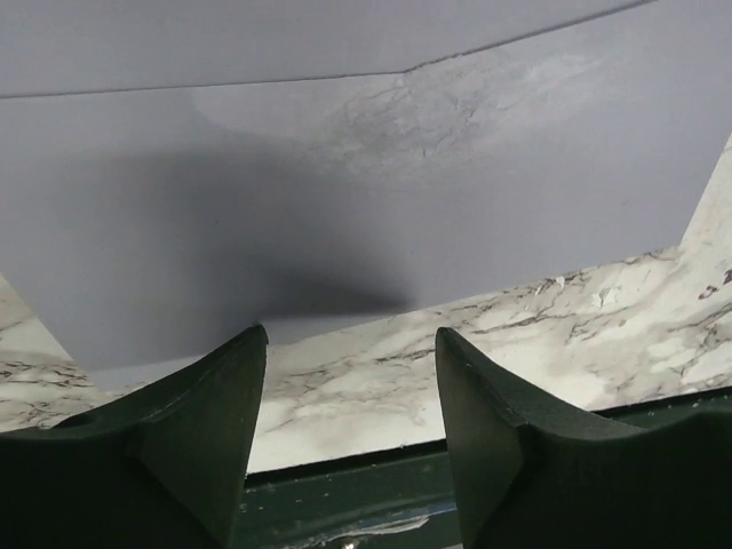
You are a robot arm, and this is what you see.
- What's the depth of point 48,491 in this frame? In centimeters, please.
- It's roughly 5.1 cm from the lens.
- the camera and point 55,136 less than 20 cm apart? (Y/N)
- Y
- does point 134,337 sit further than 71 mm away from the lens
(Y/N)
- Y
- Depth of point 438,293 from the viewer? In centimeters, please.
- I'd estimate 16.2 cm.
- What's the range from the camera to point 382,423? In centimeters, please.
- 20.5 cm, roughly.
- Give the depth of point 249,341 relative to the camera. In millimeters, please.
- The depth is 129 mm.
